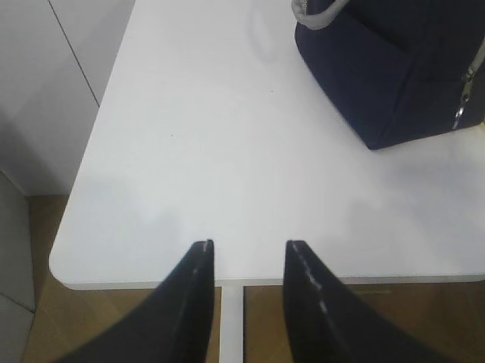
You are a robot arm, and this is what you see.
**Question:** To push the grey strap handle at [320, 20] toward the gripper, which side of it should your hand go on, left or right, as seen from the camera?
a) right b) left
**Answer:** a)

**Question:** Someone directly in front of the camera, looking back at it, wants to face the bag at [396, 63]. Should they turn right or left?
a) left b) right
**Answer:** a)

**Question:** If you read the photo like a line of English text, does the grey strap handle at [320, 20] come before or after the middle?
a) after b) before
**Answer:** a)

